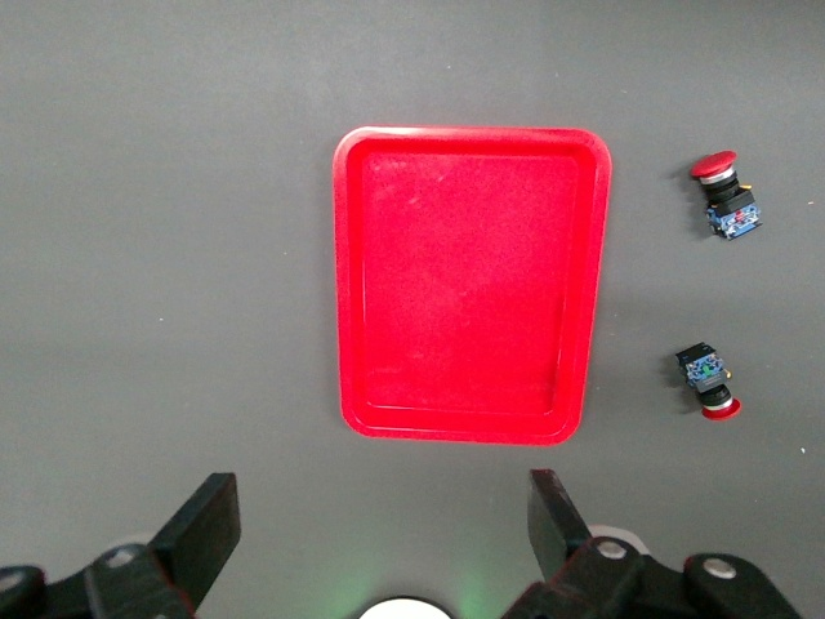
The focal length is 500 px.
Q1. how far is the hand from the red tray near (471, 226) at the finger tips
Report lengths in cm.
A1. 38.8 cm

